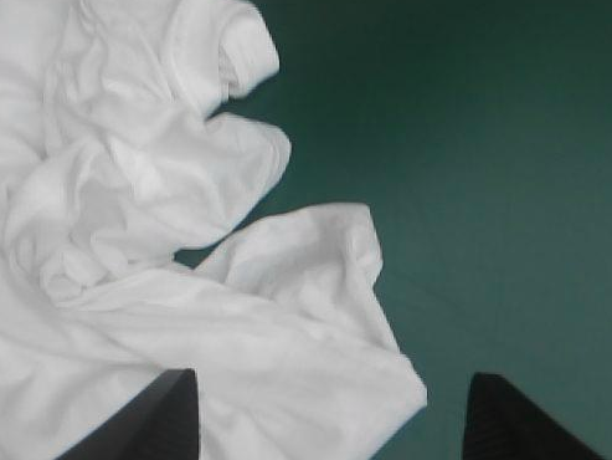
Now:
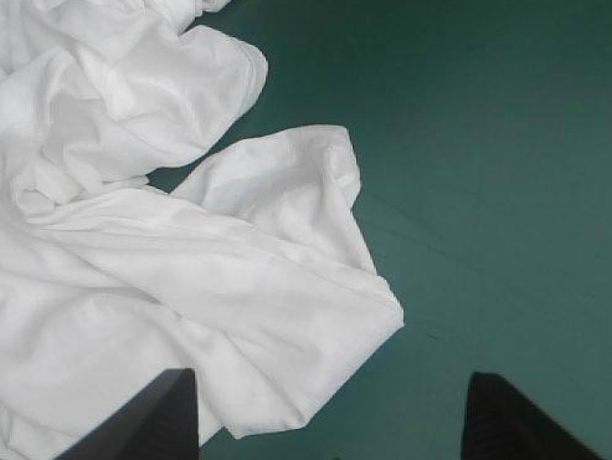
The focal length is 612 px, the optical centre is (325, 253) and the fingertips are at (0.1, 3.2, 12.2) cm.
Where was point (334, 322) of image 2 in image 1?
[355, 402]
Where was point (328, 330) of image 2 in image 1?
[349, 409]
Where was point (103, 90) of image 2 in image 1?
[131, 175]
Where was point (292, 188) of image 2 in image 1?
[313, 266]
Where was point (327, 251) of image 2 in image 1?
[348, 329]
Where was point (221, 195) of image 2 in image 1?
[243, 273]
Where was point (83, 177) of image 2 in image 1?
[110, 260]
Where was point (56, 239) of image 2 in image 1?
[83, 320]
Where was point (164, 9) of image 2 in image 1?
[191, 98]
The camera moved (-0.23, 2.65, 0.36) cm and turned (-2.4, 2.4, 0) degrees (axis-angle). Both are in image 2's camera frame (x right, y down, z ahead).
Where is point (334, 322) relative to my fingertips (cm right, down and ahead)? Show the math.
Same point in image 1: (355, 402)
Lens distortion: small
Without the rotation = (355, 402) rotated by (2.4, -2.4, 0) degrees = (329, 375)
Shift in y = 375 - 322 = 53 px
Pixels from centre = 375 - 253 = 122 px
Depth = (focal length * move down - pixels from centre * move ahead) / shift = (612 * 2.65 - 122 * 0.36) / 53 = (1621.8 - 43.92) / 53 = 1577.88 / 53 = 29.8 cm
Right of the camera = (x - centre x) * depth / focal length = (334 - 325) * 29.8 / 612 = 0.4 cm
Down from the camera = (y - centre y) * depth / focal length = (322 - 253) * 29.8 / 612 = 3.4 cm
From the fingertips = (right, down, depth) - fingertips = (0.4, 3.4, 29.8) - (0.1, 3.2, 12.2) = (0.3, 0.2, 17.6) cm
Would closing now pinch that exact spot? no
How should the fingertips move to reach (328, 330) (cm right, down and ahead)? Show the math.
Same point in image 1: (349, 409)
Lens distortion: small
Without the rotation = (349, 409) rotated by (2.4, -2.4, 0) degrees = (323, 382)
Shift in y = 382 - 330 = 52 px
Pixels from centre = 382 - 253 = 129 px
Depth = (focal length * move down - pixels from centre * move ahead) / shift = (612 * 2.65 - 129 * 0.36) / 52 = (1621.8 - 46.44) / 52 = 1575.36 / 52 = 30.3 cm
Right of the camera = (x - centre x) * depth / focal length = (328 - 325) * 30.3 / 612 = 0.1 cm
Down from the camera = (y - centre y) * depth / focal length = (330 - 253) * 30.3 / 612 = 3.8 cm
From the fingertips = (right, down, depth) - fingertips = (0.1, 3.8, 30.3) - (0.1, 3.2, 12.2) = (0.0, 0.6, 18.1) cm
Would closing now pinch that exact spot? no
